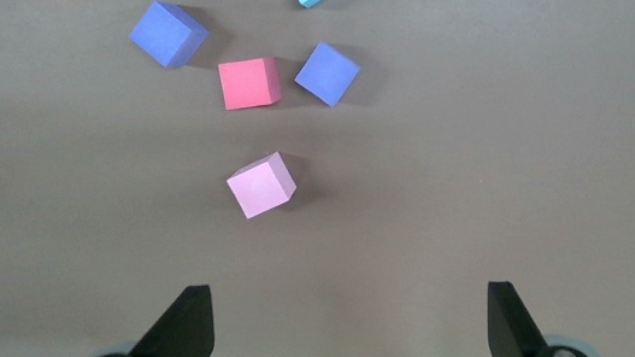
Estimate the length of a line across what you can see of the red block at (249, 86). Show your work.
Physical size ≈ 5.8 cm
Edges: (246, 61), (253, 106)
Size in pixels = √((253 - 246)² + (106 - 61)²) = 46 px
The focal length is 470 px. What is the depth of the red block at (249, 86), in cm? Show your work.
Depth = focal length · physical size / size in pixels = 470 · 5.8 / 46 = 59.3 cm
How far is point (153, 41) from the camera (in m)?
0.586
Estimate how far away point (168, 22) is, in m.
0.582
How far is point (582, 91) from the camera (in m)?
0.640
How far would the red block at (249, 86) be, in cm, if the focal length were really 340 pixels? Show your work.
Depth = focal length · physical size / size in pixels = 340 · 5.8 / 46 = 42.9 cm
